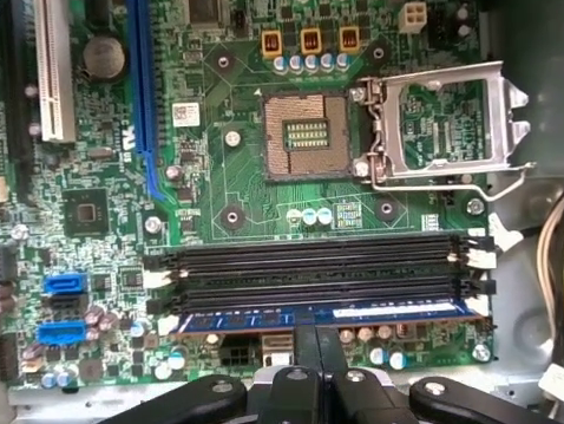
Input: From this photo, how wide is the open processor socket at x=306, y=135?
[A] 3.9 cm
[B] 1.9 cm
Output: A
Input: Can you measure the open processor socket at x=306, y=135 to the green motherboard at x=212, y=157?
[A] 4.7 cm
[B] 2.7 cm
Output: A
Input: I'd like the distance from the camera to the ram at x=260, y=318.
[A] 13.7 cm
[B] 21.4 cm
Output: B
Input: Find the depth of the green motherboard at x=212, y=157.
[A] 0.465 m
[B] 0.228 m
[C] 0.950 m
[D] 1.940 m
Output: B
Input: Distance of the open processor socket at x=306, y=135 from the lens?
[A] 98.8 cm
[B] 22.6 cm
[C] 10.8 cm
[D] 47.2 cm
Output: B
